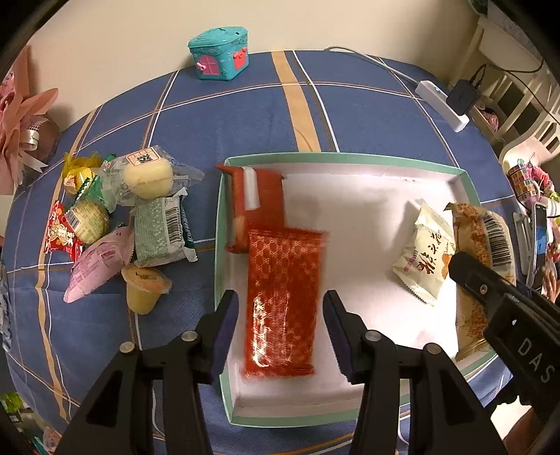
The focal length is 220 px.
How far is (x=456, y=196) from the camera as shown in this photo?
0.205 metres

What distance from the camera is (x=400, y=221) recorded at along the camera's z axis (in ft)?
0.639

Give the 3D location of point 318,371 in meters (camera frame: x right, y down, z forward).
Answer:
(0.033, 0.111, 0.156)

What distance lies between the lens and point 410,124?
9.54 inches

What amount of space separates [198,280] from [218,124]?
18.8 cm

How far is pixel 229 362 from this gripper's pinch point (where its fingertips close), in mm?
79

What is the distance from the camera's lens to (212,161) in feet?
0.713

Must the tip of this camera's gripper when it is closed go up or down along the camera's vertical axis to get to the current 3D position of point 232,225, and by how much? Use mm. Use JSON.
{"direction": "up", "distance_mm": 46}

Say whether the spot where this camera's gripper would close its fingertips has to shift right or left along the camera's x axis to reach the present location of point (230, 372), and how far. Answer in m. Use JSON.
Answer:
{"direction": "left", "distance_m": 0.039}

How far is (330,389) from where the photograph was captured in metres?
0.150

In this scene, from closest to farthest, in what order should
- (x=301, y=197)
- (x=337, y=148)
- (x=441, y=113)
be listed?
1. (x=301, y=197)
2. (x=337, y=148)
3. (x=441, y=113)

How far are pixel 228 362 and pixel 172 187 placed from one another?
169 mm

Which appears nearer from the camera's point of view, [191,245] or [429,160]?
[191,245]

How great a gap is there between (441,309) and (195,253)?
0.251m

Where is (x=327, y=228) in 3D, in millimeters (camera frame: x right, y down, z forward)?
(44, -11, 192)

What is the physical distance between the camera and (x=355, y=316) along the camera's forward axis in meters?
0.087

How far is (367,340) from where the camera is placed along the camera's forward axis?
7.0 cm

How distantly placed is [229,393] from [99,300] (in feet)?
0.579

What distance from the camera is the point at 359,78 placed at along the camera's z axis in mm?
274

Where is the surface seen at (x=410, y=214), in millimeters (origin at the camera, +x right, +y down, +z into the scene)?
(140, -27, 197)

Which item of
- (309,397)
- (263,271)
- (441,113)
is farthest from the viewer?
(441,113)

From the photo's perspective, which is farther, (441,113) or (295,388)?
(441,113)

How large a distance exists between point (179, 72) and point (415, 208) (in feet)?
1.527

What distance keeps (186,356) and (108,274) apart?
156 millimetres

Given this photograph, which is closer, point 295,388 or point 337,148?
point 295,388

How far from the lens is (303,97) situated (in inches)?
9.76

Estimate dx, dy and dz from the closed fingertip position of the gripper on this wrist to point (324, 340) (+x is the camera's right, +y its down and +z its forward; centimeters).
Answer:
(3.8, 4.9, 3.3)
